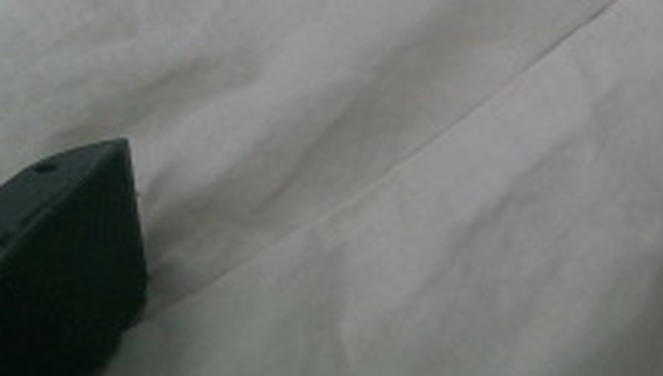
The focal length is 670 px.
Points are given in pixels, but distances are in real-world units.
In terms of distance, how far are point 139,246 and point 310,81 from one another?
36 millimetres

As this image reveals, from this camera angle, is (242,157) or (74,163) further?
(242,157)

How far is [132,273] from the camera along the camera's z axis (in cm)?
8.5

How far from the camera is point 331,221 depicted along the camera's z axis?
0.10 m

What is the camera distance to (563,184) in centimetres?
9.6

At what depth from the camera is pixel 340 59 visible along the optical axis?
0.11m

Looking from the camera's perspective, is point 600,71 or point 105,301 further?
point 600,71

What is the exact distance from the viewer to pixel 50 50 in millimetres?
109

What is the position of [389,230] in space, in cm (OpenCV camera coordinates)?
(0.8, 0.6, 9.6)

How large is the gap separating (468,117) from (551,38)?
0.02m

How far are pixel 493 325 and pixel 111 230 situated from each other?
5.0 centimetres

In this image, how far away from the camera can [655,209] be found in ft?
0.31

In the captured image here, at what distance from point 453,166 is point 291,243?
2.6 centimetres

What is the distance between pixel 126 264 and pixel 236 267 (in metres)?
0.02

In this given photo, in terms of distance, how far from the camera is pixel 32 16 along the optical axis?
111 millimetres

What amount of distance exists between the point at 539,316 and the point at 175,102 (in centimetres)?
6.3

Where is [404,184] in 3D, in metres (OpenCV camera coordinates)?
(0.011, -0.001, 0.098)

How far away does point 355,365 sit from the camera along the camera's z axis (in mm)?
90

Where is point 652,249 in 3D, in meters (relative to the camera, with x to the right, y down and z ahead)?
(0.046, 0.009, 0.092)

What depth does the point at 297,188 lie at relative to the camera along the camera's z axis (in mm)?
99
